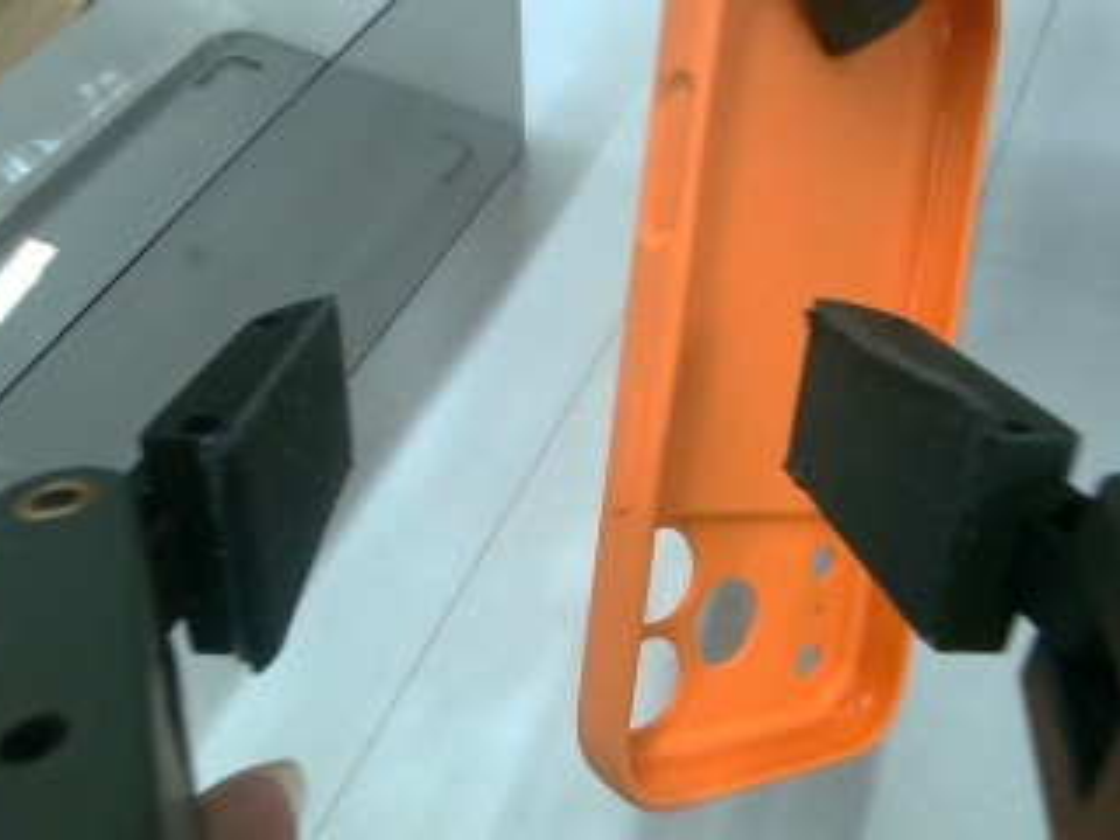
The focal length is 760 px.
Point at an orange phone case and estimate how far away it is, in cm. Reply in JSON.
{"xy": [813, 173], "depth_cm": 13.8}
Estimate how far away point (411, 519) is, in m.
0.223
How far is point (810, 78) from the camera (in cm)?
13.3
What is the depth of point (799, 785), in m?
0.186
